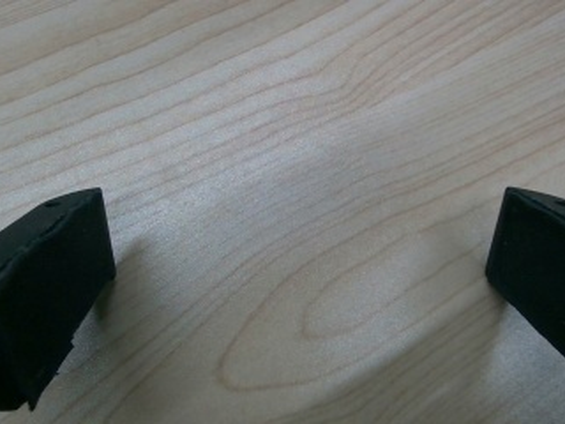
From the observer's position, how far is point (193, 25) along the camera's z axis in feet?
0.41

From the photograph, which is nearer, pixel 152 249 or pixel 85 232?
pixel 85 232

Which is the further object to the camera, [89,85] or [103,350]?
[89,85]

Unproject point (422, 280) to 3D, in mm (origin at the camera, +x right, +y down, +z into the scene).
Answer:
(35, 17, 98)

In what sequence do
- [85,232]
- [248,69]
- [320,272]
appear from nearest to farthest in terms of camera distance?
[85,232] < [320,272] < [248,69]

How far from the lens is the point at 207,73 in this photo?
0.12 m

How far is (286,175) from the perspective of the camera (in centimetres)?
10.7

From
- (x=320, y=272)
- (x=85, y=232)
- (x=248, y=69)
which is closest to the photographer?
(x=85, y=232)

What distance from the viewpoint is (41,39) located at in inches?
4.76

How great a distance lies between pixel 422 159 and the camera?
0.11m

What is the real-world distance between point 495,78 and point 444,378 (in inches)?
3.65

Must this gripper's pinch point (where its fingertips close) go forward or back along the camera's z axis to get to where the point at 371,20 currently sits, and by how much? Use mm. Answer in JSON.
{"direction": "forward", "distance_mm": 18}

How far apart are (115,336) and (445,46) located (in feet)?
0.43

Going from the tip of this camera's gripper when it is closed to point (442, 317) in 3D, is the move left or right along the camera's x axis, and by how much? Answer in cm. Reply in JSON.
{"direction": "right", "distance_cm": 3.2}

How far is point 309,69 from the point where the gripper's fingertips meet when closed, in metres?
0.05

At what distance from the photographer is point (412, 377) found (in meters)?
0.09

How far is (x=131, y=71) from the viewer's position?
118mm

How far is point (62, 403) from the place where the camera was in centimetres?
8.4

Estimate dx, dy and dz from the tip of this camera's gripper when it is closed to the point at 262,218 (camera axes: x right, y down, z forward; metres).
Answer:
(-0.013, 0.000, -0.010)

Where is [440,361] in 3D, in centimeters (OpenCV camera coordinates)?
(3.7, 3.5, 9.0)

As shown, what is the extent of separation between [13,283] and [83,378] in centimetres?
4.2

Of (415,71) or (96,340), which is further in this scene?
(415,71)

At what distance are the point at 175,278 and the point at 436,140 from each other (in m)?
0.08

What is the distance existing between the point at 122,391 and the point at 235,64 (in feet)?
0.32

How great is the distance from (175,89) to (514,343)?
11.5 centimetres

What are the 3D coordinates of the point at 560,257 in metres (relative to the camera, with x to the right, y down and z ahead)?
(0.049, 0.008, 0.069)

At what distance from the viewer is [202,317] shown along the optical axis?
0.303ft
